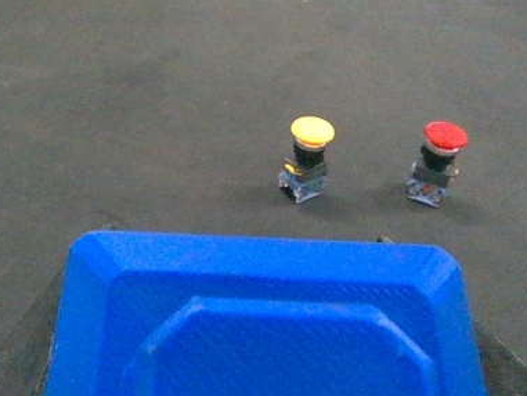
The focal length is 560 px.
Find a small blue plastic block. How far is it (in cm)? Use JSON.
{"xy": [199, 342], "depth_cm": 6.1}
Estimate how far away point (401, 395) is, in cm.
6.1
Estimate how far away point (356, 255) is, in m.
0.071
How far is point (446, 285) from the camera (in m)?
0.069
